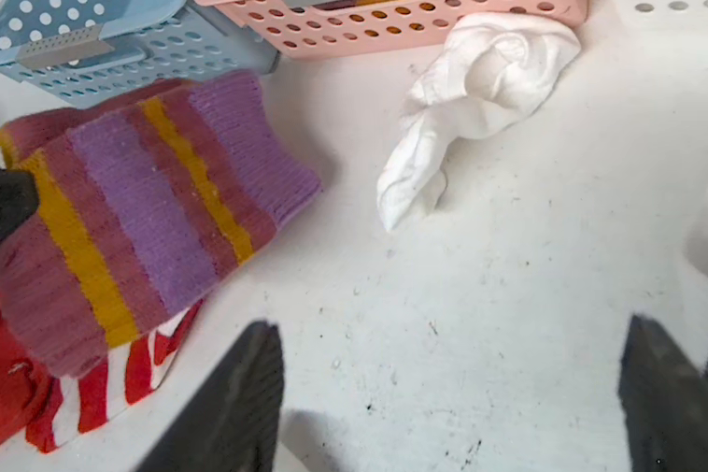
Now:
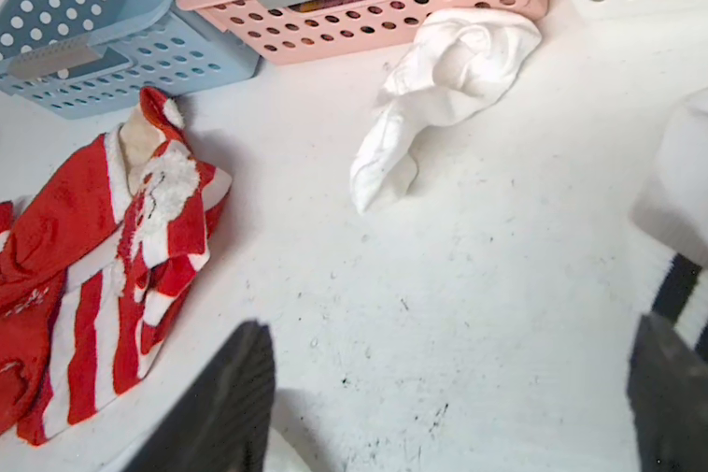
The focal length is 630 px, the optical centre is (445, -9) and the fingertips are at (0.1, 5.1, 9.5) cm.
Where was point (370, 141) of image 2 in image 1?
[399, 155]
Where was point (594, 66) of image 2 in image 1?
[638, 81]
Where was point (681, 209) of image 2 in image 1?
out of view
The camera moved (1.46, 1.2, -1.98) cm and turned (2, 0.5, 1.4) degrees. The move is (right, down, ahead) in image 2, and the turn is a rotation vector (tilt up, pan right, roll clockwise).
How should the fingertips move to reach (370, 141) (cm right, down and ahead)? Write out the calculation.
In image 1: (399, 155)
Lens distortion: small
Without the rotation = (399, 155) rotated by (-2, -0.5, -1.4) degrees = (397, 180)
Parallax in y = 180 - 141 = 39 px
Pixels from centre = 180 - (-9) = 189 px
Depth = (focal length · move down - pixels from centre · move ahead) / parallax = (630 · 1.2 - 189 · (-1.98)) / 39 = (756 - (-374.22)) / 39 = 1130.22 / 39 = 29.0 cm
Right of the camera ≈ -3.5 cm
Down from the camera ≈ 6.4 cm
Offset = (right, down, depth) - fingertips = (-3.5, 6.4, 29.0) - (0.1, 5.1, 9.5) = (-3.6, 1.3, 19.5) cm
Is that point where the fingertips would close? no
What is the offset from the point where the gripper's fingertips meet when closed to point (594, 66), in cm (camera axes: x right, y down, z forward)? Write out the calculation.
In image 1: (638, 81)
Lens distortion: small
Without the rotation = (638, 81) rotated by (-2, -0.5, -1.4) degrees = (635, 99)
Parallax in x = 635 - 594 = 41 px
Pixels from centre = 635 - 445 = 190 px
Depth = (focal length · move right - pixels from centre · move ahead) / parallax = (630 · 1.46 - 190 · (-1.98)) / 41 = (919.8 - (-376.2)) / 41 = 1296 / 41 = 31.6 cm
Right of the camera ≈ 7.5 cm
Down from the camera ≈ 3.5 cm
Offset = (right, down, depth) - fingertips = (7.5, 3.5, 31.6) - (0.1, 5.1, 9.5) = (7.4, -1.6, 22.1) cm
Is that point where the fingertips would close? no
